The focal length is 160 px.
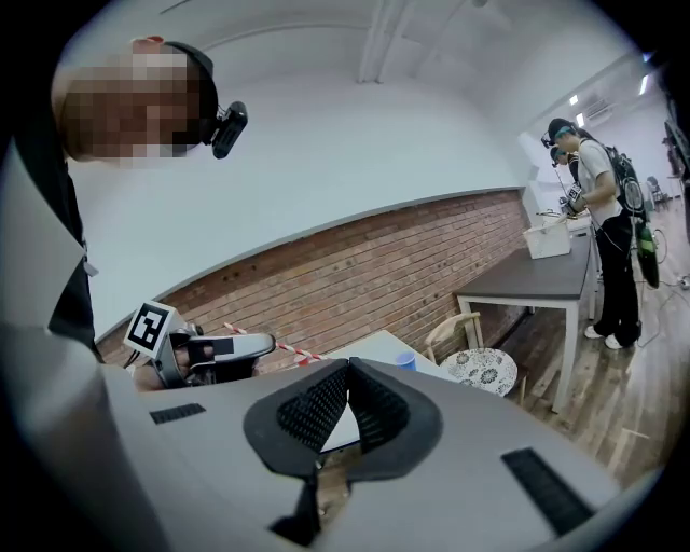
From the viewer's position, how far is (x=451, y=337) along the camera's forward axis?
1097 mm

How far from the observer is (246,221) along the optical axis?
76.7cm

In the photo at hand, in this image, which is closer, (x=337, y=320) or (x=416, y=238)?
(x=337, y=320)

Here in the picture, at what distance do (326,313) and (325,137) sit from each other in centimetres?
114.8

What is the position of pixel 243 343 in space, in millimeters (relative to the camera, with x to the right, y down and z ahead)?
(-128, 80, 169)

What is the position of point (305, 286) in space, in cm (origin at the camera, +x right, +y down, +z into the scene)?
(-25.4, 5.0, 94.4)

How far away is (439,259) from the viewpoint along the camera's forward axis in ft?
3.646

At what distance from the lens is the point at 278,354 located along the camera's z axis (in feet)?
2.921

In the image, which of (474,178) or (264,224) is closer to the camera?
(264,224)

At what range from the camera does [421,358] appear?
1.821 ft

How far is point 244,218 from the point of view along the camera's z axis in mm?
765

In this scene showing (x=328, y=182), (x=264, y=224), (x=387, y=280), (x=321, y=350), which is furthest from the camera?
(x=387, y=280)

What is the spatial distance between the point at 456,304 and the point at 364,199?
102.2cm

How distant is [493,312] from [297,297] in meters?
1.683

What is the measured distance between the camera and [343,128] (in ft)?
2.964

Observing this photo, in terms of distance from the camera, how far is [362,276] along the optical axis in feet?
3.296

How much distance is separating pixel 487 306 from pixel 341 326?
1.314m
